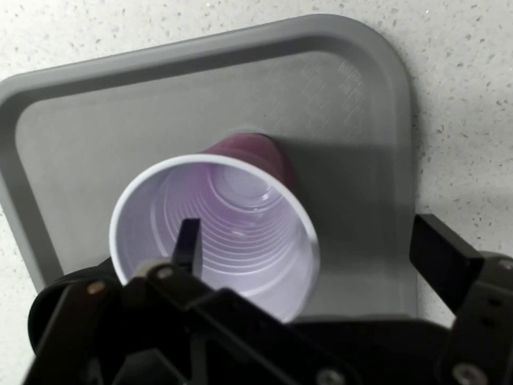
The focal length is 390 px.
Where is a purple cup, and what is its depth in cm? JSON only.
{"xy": [226, 185], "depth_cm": 27.9}
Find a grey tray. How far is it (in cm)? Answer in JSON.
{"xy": [297, 79], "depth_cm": 25.0}
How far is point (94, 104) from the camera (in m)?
0.282
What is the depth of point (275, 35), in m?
0.233
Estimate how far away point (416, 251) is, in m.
0.156
